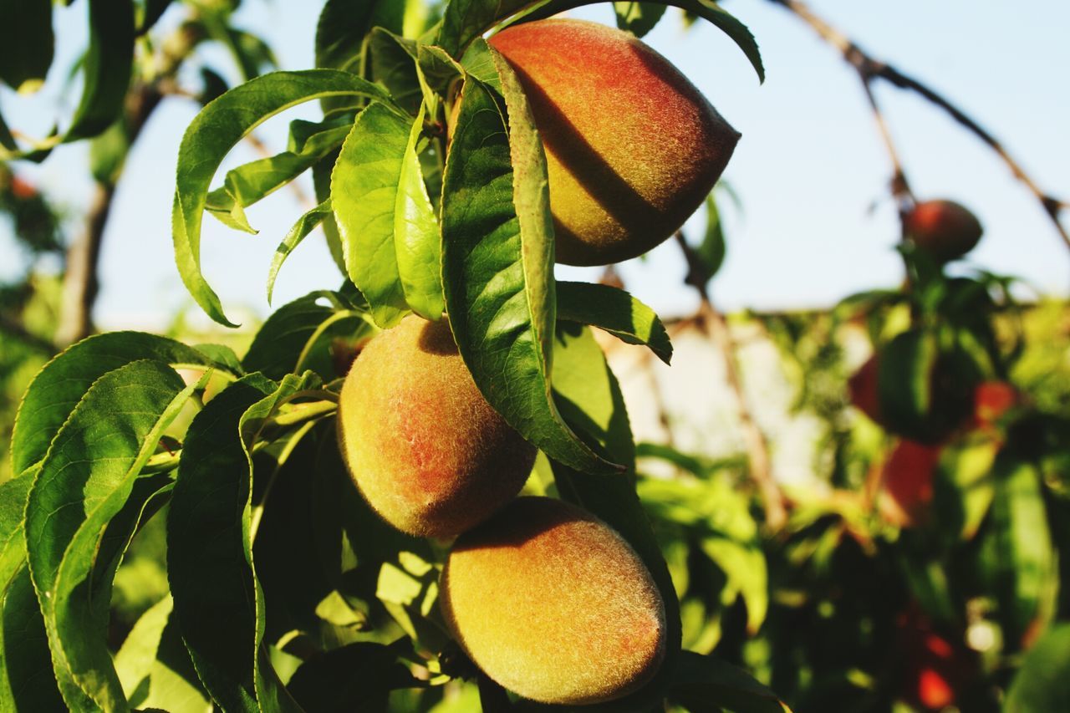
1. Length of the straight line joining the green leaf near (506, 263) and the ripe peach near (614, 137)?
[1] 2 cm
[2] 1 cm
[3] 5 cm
[3]
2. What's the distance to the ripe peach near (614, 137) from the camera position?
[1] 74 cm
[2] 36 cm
[2]
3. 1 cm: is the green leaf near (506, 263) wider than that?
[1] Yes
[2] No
[1]
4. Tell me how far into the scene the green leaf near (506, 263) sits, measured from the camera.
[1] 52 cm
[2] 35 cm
[2]
